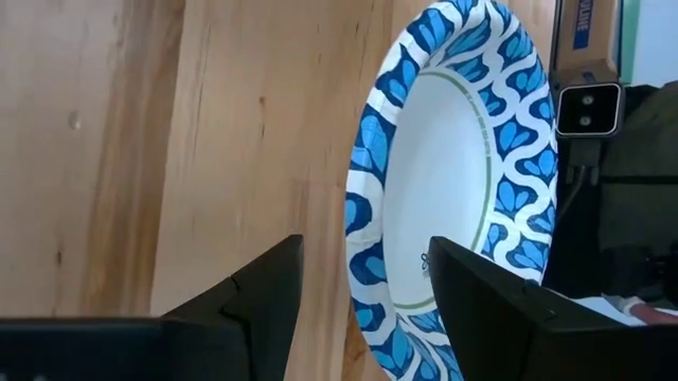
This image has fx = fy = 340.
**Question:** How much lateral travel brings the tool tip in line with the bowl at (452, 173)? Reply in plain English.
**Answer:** Probably 59 millimetres to the right.

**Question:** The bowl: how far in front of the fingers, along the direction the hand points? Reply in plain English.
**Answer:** 111 millimetres or so.

